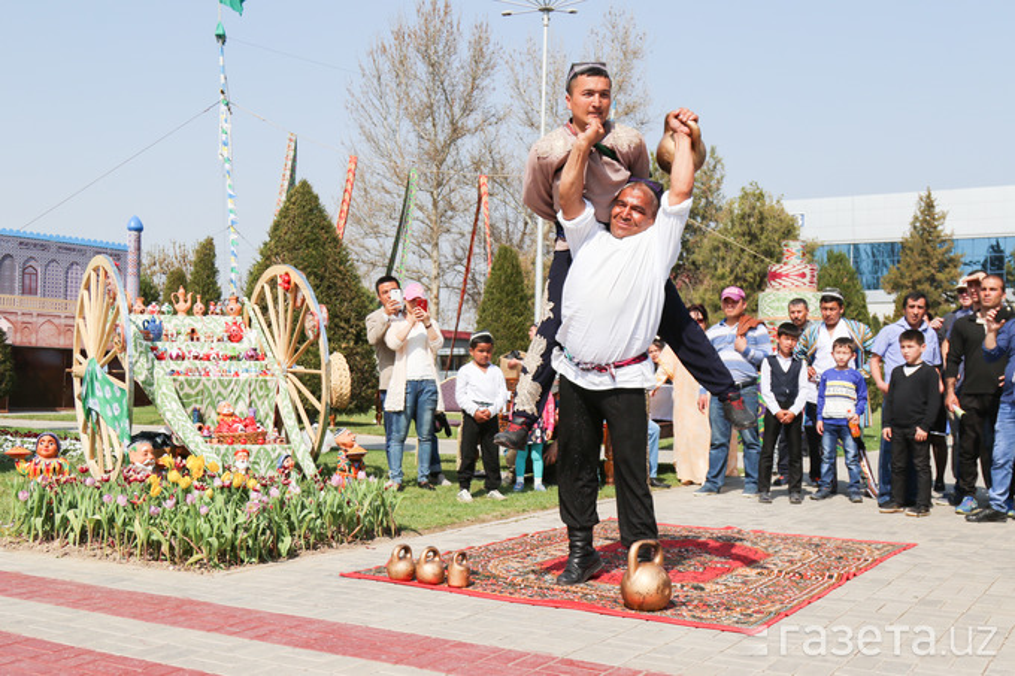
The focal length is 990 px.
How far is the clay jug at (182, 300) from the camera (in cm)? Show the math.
Edges: (180, 285), (180, 315)
Actual size: about 32.7 cm
Apparent size = 315 - 285 = 30 px
Depth = focal length * actual size / apparent size = 990 * 32.7 / 30 = 1079.1 cm
